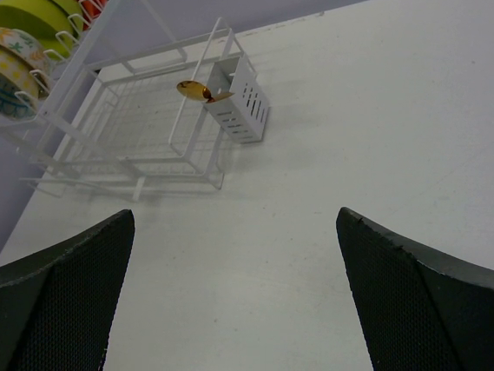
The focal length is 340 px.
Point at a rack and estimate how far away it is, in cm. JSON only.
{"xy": [134, 132], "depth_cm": 75.2}
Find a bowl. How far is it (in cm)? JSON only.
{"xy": [22, 9], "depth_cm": 45.6}
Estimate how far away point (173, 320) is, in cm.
47.5
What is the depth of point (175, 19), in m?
0.787
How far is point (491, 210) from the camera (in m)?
0.366
